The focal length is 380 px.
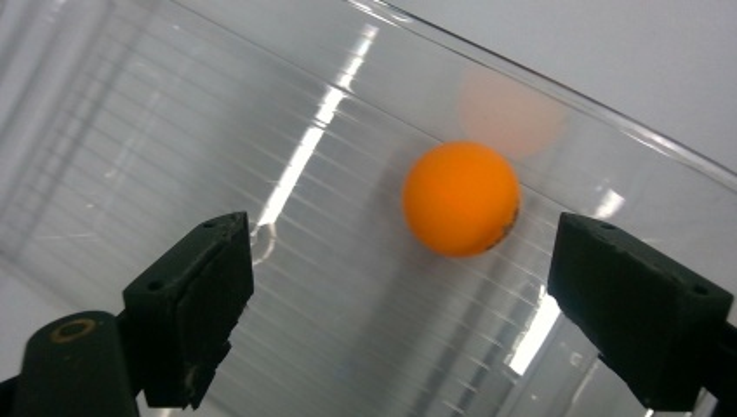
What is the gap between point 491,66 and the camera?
0.163m

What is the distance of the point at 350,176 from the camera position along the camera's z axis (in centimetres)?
16.8

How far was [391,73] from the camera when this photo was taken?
16.9cm

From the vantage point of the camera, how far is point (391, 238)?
0.540 feet

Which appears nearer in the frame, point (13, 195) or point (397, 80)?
point (397, 80)

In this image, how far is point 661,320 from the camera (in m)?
0.071

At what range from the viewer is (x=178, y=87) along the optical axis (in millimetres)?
181

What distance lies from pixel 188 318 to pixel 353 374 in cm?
11.6

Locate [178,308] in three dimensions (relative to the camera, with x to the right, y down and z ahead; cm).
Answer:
(-3.1, 1.6, 6.2)

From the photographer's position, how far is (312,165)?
6.73 inches

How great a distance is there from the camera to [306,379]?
168 mm

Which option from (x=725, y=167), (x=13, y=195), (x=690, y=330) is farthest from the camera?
(x=13, y=195)

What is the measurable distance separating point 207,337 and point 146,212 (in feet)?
0.447

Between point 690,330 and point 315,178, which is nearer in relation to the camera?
point 690,330

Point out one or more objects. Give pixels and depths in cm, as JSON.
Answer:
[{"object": "orange ball", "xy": [461, 198], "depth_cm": 11.8}]

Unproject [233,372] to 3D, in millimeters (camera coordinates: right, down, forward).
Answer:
(-62, 75, 173)

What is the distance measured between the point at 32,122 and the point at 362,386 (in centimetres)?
21.2

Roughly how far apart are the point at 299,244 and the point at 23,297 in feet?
0.490
